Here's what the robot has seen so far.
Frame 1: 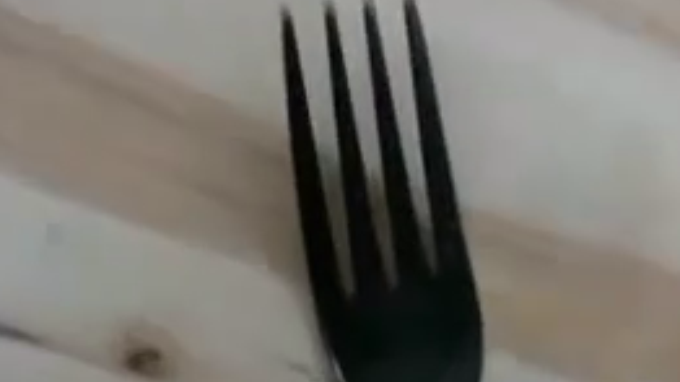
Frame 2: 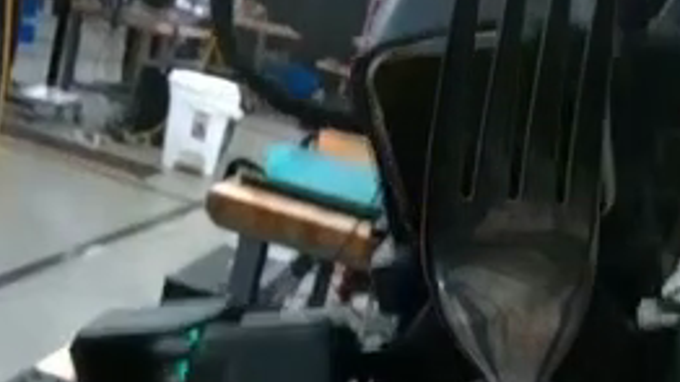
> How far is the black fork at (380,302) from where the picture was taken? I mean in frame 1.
The depth is 125 millimetres.
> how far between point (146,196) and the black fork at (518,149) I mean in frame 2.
5063 millimetres or so.
